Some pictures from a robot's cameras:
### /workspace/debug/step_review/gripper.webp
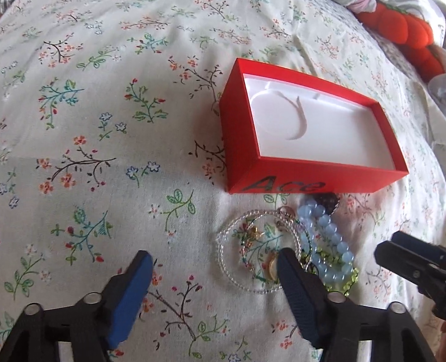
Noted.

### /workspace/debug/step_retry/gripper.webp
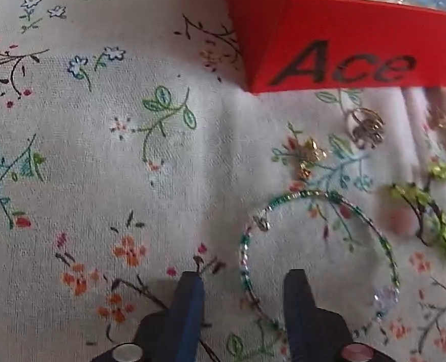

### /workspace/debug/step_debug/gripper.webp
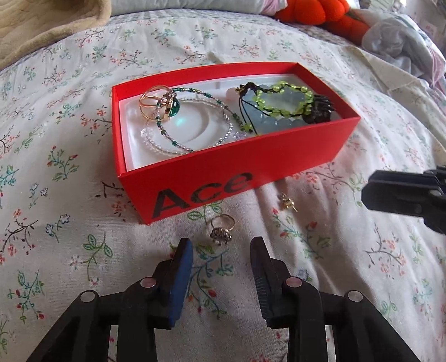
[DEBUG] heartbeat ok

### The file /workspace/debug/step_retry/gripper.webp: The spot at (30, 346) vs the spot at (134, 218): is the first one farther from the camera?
No

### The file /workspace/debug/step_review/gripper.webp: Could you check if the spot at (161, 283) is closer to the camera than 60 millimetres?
No

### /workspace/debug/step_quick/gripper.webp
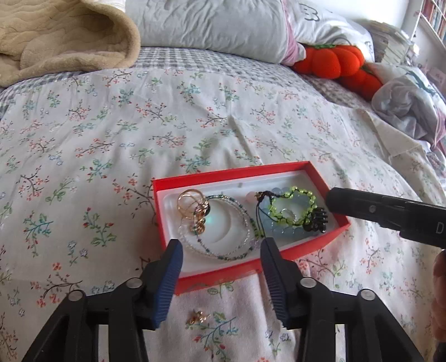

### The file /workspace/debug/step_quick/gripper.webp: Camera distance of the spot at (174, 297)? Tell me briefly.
The spot at (174, 297) sits about 165 millimetres away.

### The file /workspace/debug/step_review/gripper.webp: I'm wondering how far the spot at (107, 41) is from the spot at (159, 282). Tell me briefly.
About 239 millimetres.

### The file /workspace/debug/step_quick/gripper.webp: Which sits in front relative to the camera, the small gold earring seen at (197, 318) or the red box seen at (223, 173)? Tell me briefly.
the small gold earring

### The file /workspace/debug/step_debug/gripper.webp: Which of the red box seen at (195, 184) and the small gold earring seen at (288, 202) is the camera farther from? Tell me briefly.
The small gold earring, I'd say.

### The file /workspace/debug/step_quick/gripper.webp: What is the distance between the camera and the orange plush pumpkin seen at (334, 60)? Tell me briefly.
Close to 602 millimetres.

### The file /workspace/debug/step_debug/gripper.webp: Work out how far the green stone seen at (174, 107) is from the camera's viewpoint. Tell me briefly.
It's 135 millimetres away.

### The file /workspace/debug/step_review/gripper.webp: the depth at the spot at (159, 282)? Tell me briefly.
Roughly 134 millimetres from the viewpoint.

